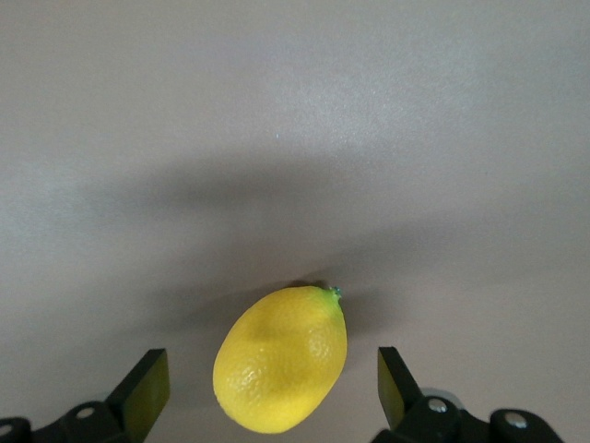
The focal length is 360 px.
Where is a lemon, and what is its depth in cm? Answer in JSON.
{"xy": [281, 355], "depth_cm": 18.0}
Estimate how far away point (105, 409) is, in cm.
10.6
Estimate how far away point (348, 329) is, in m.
0.234
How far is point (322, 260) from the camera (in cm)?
22.5
